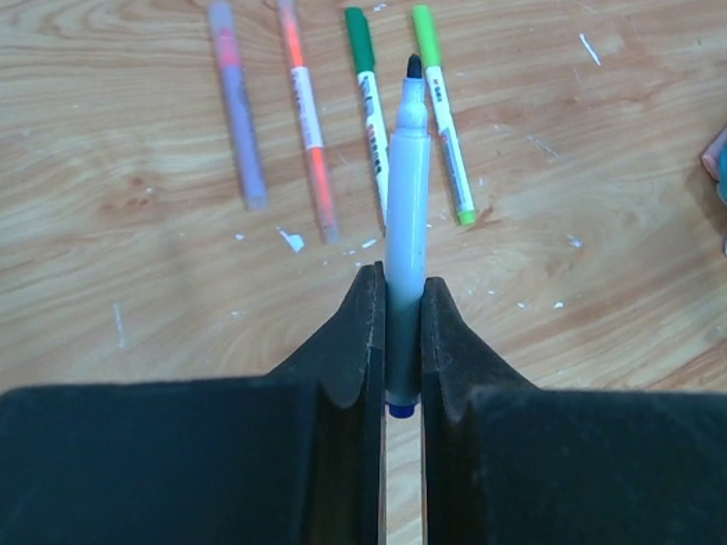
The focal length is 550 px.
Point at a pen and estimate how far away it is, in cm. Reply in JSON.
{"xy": [426, 34], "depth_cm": 33.8}
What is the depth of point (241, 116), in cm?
29.1
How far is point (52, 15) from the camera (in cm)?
28.1
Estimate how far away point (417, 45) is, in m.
0.346
